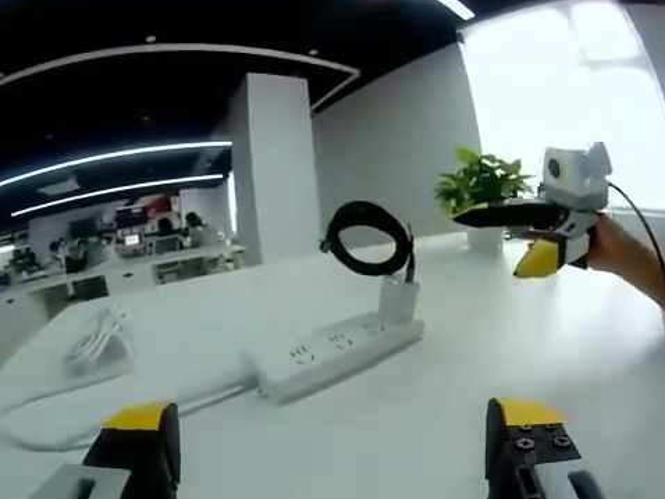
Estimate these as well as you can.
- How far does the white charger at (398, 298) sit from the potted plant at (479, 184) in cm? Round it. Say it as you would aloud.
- seventy-five centimetres
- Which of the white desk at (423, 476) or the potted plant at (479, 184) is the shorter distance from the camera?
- the white desk
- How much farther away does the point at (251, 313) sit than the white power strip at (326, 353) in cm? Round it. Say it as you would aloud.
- twenty-three centimetres
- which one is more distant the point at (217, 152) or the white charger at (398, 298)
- the point at (217, 152)
